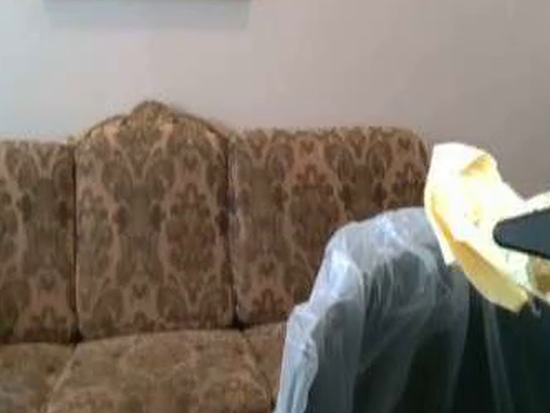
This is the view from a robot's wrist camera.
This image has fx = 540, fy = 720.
What's the camera depth reading for the spot at pixel (x=58, y=32)? Use feet. Its depth is about 6.6 feet.
Which is the closer of the two, the spot at pixel (x=236, y=282) or the white bag at pixel (x=368, y=310)? Looks like the white bag at pixel (x=368, y=310).
what's the real distance the spot at pixel (x=340, y=211) to the spot at pixel (x=173, y=241)
Use feet. Looks like 1.9 feet.
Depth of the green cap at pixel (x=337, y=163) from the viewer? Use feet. I don't see a green cap.
